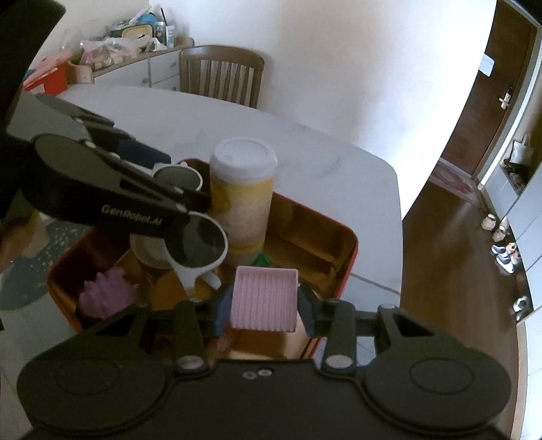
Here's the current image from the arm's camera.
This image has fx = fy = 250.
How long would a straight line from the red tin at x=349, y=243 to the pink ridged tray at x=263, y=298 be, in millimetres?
95 millimetres
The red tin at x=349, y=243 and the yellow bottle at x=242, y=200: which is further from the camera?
the red tin
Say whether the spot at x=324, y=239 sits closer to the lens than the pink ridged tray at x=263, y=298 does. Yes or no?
no
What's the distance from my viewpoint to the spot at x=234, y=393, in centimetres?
4.7 centimetres
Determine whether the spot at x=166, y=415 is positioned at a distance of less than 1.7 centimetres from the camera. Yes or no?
no
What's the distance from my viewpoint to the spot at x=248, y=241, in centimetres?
20.0 centimetres
